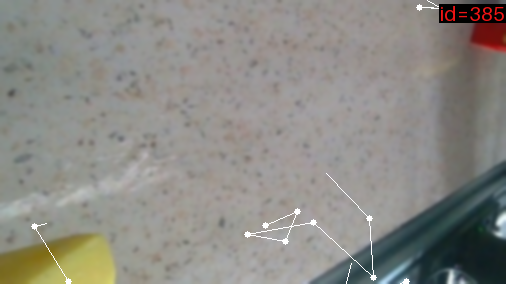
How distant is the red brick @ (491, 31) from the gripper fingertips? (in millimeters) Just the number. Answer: 320
